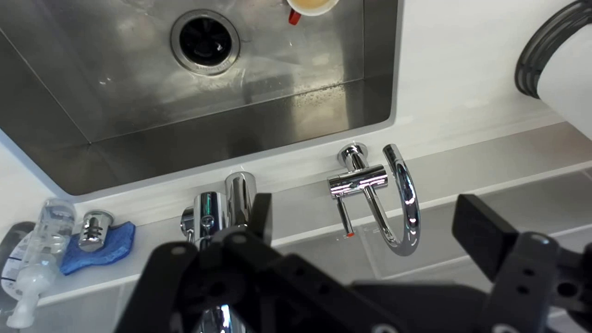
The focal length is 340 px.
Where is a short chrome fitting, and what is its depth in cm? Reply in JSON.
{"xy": [95, 231], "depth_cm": 55.5}
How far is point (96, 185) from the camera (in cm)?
58.9
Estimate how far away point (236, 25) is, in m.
0.58
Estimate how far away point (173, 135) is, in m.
0.66
